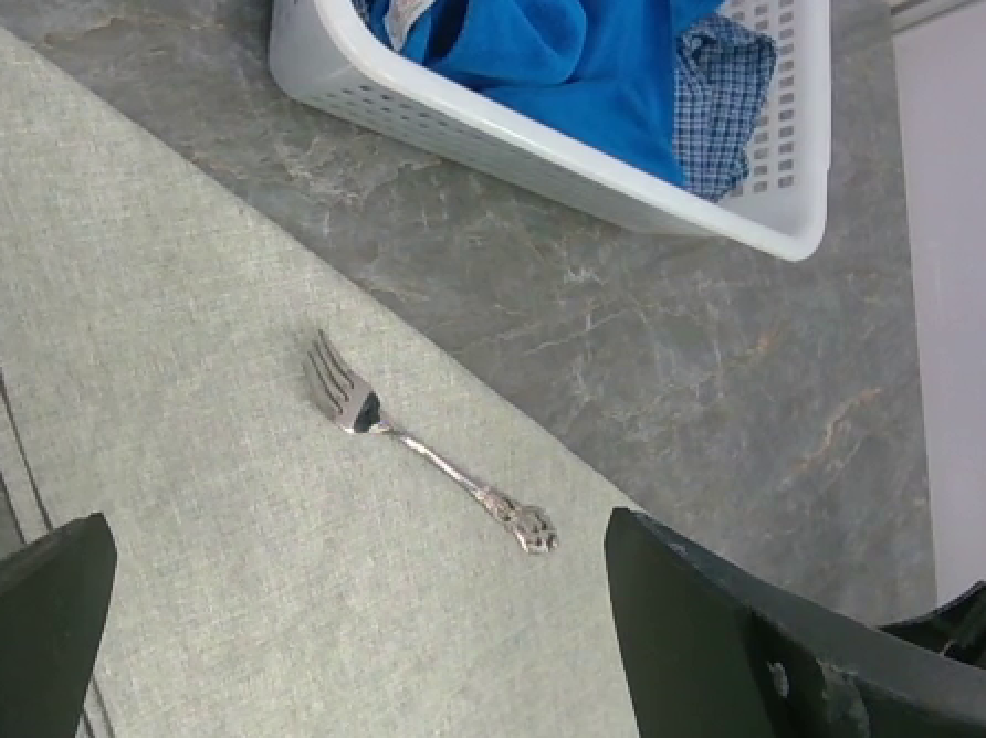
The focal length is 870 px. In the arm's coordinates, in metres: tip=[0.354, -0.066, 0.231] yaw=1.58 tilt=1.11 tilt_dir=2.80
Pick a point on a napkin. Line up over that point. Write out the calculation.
Napkin: at (222, 465)
Going straight down, the gripper lands at: (35, 531)
Gap right in the image ≈ 0.077 m
Gap up in the image ≈ 0.028 m
Image right, in the arm's axes = (cos(yaw), sin(yaw)) = (cos(1.58), sin(1.58)) = (-0.009, 1.000)
Image up, in the arm's axes = (-sin(yaw), cos(yaw)) = (-1.000, -0.009)
Move = gap right · image right + gap up · image up = 0.077 · (-0.009, 1.000) + 0.028 · (-1.000, -0.009) = (-0.029, 0.077) m
Target = tip + move = (0.354, -0.066) + (-0.029, 0.077) = (0.325, 0.011) m
Length of the move = √((-0.029)² + 0.077²) = 0.082 m
Lined up before moving (within 0.02 m)? 0.082 ≥ 0.02, so no
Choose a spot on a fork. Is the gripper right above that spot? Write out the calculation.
Fork: at (432, 460)
Going straight down, the gripper lands at: (35, 531)
Gap right in the image ≈ 0.193 m
Gap up in the image ≈ 0.034 m
Image right, in the arm's axes = (cos(yaw), sin(yaw)) = (cos(1.58), sin(1.58)) = (-0.009, 1.000)
Image up, in the arm's axes = (-sin(yaw), cos(yaw)) = (-1.000, -0.009)
Move = gap right · image right + gap up · image up = 0.193 · (-0.009, 1.000) + 0.034 · (-1.000, -0.009) = (-0.036, 0.193) m
Target = tip + move = (0.354, -0.066) + (-0.036, 0.193) = (0.318, 0.127) m
Length of the move = √((-0.036)² + 0.193²) = 0.196 m
Lined up (within 0.02 m)? 0.196 ≥ 0.02, so no
